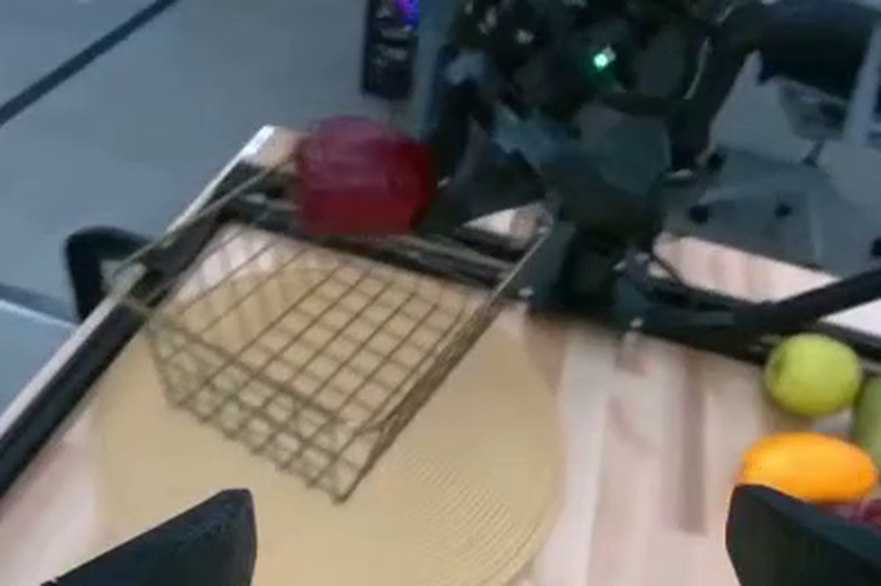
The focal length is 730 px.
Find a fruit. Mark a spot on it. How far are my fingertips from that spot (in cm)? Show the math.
Where the fingertips would meet: pixel (493, 523), depth ≈ 11.0 cm
Fruit: pixel (812, 368), depth ≈ 62.3 cm
Ahead = object depth − fingertip depth = 62.3 − 11.0 = 51.3 cm
Right of the fingertips ≈ 32.2 cm
Down from the fingertips ≈ -4.2 cm
Total distance = √(ahead² + right² + down²) = √(51.3² + 32.2² + (-4.2)²) = 60.7 cm
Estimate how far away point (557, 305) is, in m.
0.709
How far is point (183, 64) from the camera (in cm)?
288.7
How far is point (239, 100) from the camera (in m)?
2.747
